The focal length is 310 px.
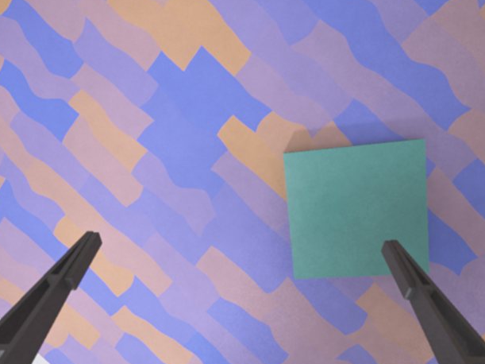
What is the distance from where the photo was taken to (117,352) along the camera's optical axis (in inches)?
10.05

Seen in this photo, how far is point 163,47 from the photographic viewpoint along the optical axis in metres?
0.216

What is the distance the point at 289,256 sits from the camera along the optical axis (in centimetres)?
22.3

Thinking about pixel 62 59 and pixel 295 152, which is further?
pixel 62 59

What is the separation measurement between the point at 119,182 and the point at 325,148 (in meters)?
0.154

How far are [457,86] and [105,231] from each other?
26.8cm

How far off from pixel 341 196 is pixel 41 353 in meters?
0.285

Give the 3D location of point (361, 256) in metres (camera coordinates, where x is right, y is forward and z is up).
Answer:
(0.081, 0.206, -0.050)

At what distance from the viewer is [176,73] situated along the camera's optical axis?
0.217 meters

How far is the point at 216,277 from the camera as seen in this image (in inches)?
9.19

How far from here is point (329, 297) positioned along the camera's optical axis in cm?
22.3

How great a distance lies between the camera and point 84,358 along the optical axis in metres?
0.261

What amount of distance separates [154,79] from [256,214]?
0.397 feet

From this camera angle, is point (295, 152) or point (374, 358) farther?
point (374, 358)

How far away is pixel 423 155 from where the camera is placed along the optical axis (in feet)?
0.631

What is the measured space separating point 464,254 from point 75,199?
28.6 cm

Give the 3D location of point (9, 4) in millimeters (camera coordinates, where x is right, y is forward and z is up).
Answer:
(-170, 227, 130)

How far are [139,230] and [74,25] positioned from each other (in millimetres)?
157

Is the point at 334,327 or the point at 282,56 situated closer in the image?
the point at 282,56

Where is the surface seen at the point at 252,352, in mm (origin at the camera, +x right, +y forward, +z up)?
(8, 238, -133)

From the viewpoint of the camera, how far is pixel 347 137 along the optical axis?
0.676 ft
